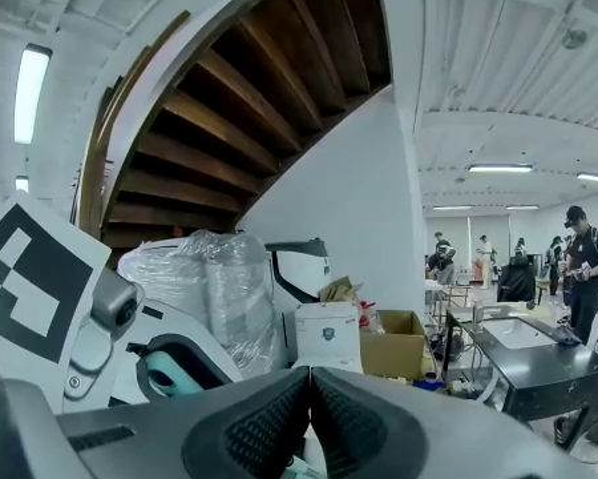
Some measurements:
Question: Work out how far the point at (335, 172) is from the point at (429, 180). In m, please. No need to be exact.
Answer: It comes to 3.6 m.

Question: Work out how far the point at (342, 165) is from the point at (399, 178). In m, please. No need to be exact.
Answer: It comes to 0.5 m.

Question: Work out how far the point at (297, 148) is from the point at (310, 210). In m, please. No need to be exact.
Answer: It comes to 0.6 m.

